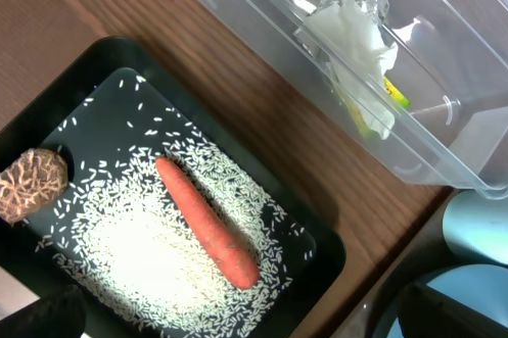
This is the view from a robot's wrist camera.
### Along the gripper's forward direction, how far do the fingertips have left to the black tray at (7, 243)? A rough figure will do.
about 0.14 metres

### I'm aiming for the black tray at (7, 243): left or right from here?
left

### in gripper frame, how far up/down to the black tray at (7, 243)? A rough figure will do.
0.09 metres down

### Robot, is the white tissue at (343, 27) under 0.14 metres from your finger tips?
no

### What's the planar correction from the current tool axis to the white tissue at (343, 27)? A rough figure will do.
0.09 metres right; 0.07 metres up

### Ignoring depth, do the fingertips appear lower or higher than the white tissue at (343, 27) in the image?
lower

